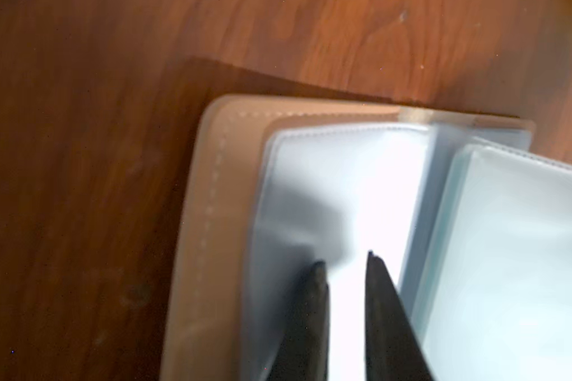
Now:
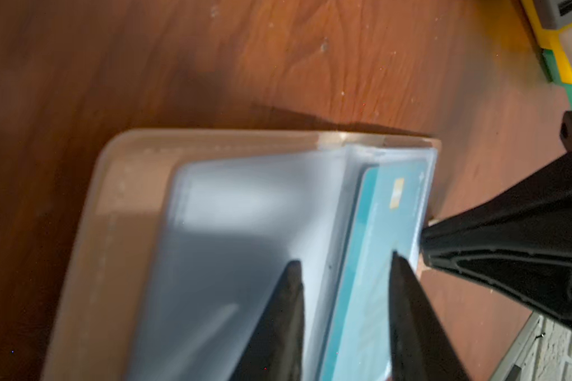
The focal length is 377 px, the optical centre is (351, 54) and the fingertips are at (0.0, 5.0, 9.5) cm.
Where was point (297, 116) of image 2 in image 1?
[374, 89]
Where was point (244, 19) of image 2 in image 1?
out of view
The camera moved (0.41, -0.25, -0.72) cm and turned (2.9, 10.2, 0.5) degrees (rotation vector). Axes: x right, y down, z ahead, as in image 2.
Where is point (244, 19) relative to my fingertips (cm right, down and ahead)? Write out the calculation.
Match in image 1: out of view, so can't triangulate
Depth: about 9.2 cm
Right of the camera = (x - centre x) * depth / focal length = (244 - 351) * 9.2 / 377 = -2.6 cm
Down from the camera = (y - centre y) * depth / focal length = (19 - 54) * 9.2 / 377 = -0.9 cm
From the fingertips = (right, down, depth) - fingertips = (-2.6, -0.9, 9.2) - (0.0, 5.0, 9.5) = (-2.6, -5.9, -0.3) cm
If I closed now, would that point be between the fingertips? no
